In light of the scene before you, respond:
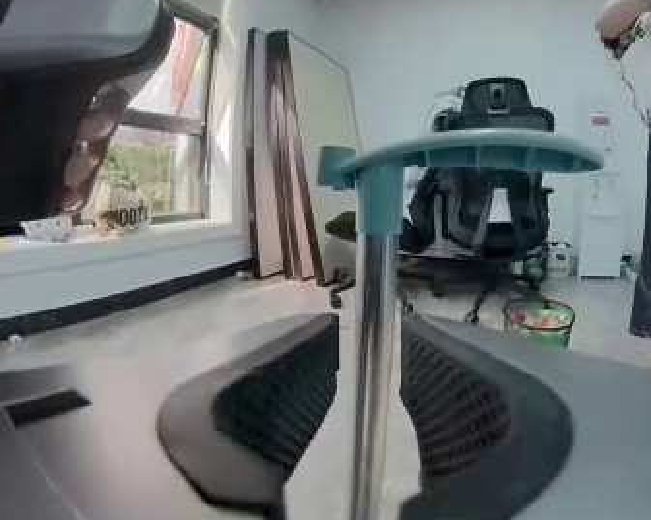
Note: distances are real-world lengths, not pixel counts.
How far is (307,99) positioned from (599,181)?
7.486 feet

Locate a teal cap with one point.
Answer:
[465, 154]

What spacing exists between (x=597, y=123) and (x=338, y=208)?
2148mm

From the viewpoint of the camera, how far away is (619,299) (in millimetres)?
1353

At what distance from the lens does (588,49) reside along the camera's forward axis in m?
1.373

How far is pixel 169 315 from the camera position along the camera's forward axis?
151.9cm

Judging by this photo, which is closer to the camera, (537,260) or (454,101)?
(454,101)

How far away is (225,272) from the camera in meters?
2.111

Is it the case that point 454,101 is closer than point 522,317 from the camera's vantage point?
No

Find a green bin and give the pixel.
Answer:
[539,321]

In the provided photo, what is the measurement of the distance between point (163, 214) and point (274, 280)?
930mm

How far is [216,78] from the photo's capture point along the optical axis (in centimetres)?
200.5

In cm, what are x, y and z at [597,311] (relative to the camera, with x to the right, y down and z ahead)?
(148.0, 39.8, 130.6)

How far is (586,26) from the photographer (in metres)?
1.306

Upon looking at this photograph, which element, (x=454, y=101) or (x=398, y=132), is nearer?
(x=454, y=101)

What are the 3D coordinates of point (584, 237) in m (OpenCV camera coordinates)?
(1.835, -0.037, 1.680)

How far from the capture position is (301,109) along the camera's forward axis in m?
1.931

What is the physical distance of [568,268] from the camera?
1.828 metres

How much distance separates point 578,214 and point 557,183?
11.36 inches
